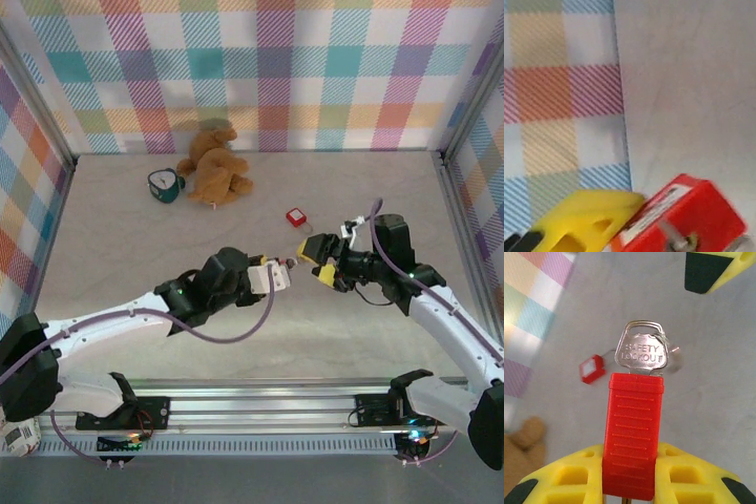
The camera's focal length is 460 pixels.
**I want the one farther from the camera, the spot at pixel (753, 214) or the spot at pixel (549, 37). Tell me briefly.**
The spot at pixel (549, 37) is further.

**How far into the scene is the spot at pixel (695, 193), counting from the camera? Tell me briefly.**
That's 13.4 cm.

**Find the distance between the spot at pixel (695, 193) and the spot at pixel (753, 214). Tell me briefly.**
Approximately 31.8 cm.

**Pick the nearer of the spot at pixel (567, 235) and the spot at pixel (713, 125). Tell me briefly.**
The spot at pixel (567, 235) is closer.

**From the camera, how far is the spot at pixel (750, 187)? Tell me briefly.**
Looks like 42.8 cm.

